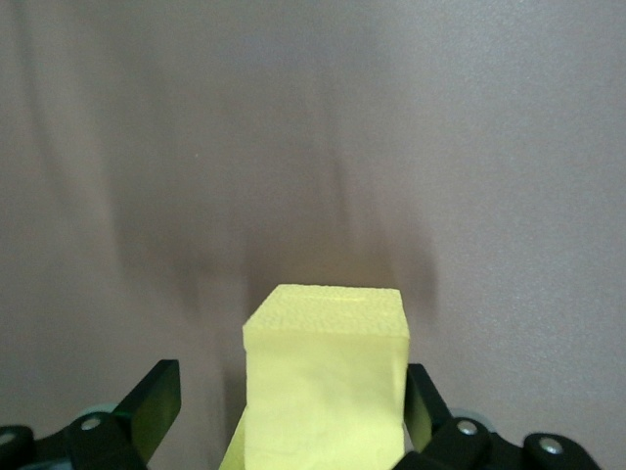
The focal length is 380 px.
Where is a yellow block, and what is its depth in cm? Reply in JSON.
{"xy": [327, 348], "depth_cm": 12.9}
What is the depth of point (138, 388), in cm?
12.6
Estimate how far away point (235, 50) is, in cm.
18.0
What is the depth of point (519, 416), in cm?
17.5
